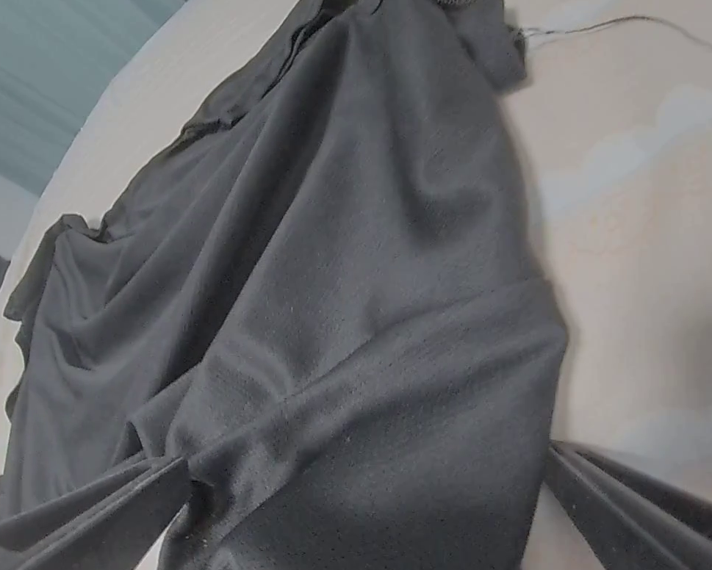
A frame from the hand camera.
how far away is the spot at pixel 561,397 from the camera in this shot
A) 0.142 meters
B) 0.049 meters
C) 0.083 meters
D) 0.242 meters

C

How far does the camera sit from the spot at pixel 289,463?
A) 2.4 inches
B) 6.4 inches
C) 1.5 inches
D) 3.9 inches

D

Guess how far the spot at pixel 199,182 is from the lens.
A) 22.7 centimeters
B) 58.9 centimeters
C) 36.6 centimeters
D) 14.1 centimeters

A

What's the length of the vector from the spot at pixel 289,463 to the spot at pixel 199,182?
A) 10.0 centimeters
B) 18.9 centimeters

B

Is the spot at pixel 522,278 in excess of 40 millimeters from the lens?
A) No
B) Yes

B

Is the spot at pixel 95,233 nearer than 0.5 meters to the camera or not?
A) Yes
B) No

A

